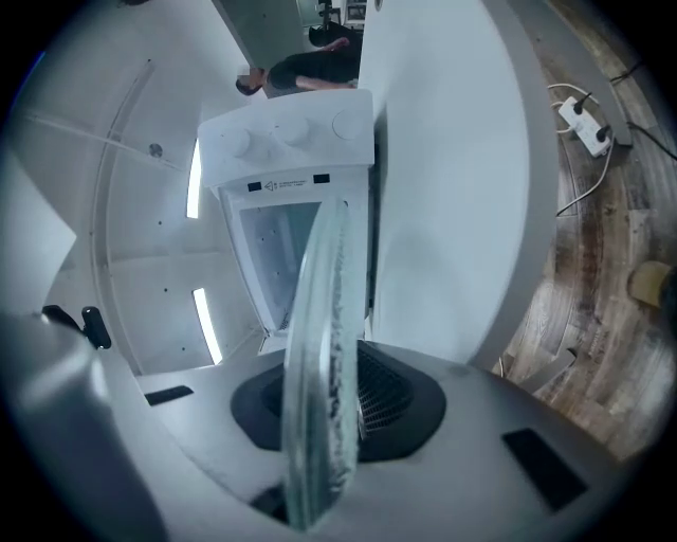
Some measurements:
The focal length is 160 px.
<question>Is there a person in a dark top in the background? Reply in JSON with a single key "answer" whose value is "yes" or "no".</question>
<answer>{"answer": "yes"}</answer>
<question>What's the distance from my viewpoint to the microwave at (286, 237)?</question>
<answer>approx. 464 mm</answer>
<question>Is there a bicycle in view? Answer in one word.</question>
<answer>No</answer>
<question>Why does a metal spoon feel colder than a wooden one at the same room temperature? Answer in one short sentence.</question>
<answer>Metal conducts heat away from your hand faster than wood does.</answer>
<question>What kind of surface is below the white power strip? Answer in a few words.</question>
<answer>A wood-look floor</answer>
